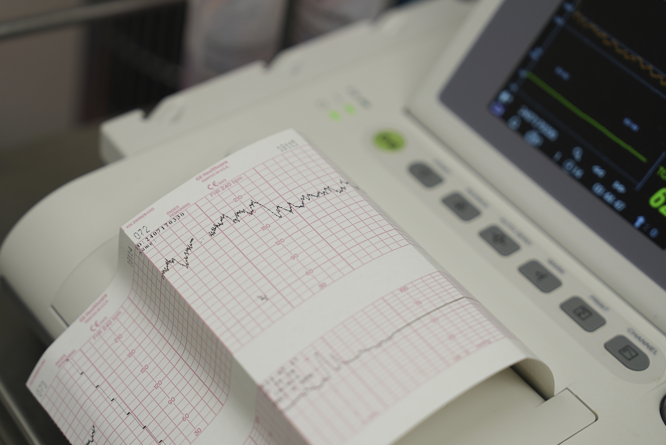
[request] In this image, is the gray push button @ <583, 314> over 200 mm away from the camera?
A: No
B: Yes
[reply] B
[request] quick q: pixel <505, 146> under 200 mm from the cam?
A: Yes
B: No
[reply] B
[request] Out of pixel <198, 145> and pixel <355, 320>, which one is the farther away?
A: pixel <198, 145>
B: pixel <355, 320>
[reply] A
[request] Distance of pixel <522, 195> from the lens?
A: 168 mm
B: 361 mm
[reply] B
